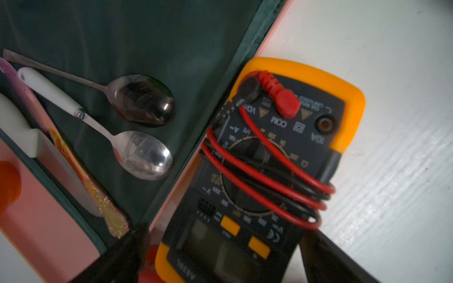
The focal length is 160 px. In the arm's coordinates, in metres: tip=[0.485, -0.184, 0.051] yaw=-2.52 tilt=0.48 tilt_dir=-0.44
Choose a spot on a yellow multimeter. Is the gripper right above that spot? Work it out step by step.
Yellow multimeter: pixel (281, 157)
Going straight down, the gripper lands at: (224, 228)
Offset right in the image ≈ 0.030 m
Offset up in the image ≈ 0.044 m
Image right, in the arm's axes = (cos(yaw), sin(yaw)) = (cos(-2.52), sin(-2.52)) = (-0.813, -0.582)
Image up, in the arm's axes = (-sin(yaw), cos(yaw)) = (0.582, -0.813)
Move = offset right * image right + offset up * image up = 0.030 * (-0.813, -0.582) + 0.044 * (0.582, -0.813) = (0.001, -0.053) m
New position = tip + move = (0.485, -0.184) + (0.001, -0.053) = (0.486, -0.237) m
Length of the move = sqrt(0.001^2 + (-0.053)^2) = 0.053 m
Lined up (within 0.02 m)? 0.053 >= 0.02, so no
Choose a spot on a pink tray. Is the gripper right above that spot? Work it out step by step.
Pink tray: pixel (36, 232)
Going straight down, the gripper lands at: (224, 228)
Offset right in the image ≈ -0.233 m
Offset up in the image ≈ -0.058 m
Image right, in the arm's axes = (cos(yaw), sin(yaw)) = (cos(-2.52), sin(-2.52)) = (-0.813, -0.582)
Image up, in the arm's axes = (-sin(yaw), cos(yaw)) = (0.582, -0.813)
Move = offset right * image right + offset up * image up = -0.233 * (-0.813, -0.582) + (-0.058) * (0.582, -0.813) = (0.156, 0.183) m
New position = tip + move = (0.485, -0.184) + (0.156, 0.183) = (0.641, -0.001) m
Length of the move = sqrt(0.156^2 + 0.183^2) = 0.240 m
Lined up (within 0.02 m)? 0.240 >= 0.02, so no
